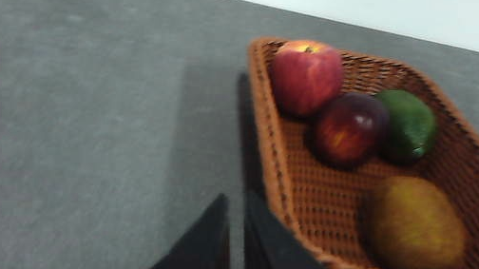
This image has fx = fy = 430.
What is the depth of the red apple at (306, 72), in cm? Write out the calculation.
Physical size ≈ 7.3 cm
Edges: (306, 40), (306, 116)
Size in the image = 116 - 40 = 76 px
Depth = focal length · physical size / size in the image = 430 · 7.3 / 76 = 41.3 cm
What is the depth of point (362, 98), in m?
0.355
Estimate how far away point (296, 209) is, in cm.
31.2
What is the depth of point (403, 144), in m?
0.365
